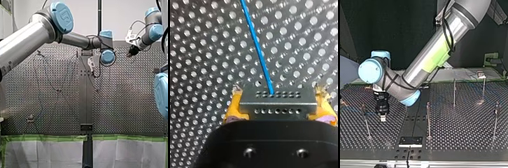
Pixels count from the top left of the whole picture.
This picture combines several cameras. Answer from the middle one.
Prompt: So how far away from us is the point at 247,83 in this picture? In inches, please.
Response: 12.6 inches

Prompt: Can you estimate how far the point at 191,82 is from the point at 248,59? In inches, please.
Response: 4.4 inches

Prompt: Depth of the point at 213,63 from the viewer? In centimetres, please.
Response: 32.7 centimetres

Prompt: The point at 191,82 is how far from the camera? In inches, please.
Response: 14.0 inches

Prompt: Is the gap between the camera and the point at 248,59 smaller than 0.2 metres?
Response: No

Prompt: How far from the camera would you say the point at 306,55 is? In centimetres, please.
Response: 27.0 centimetres

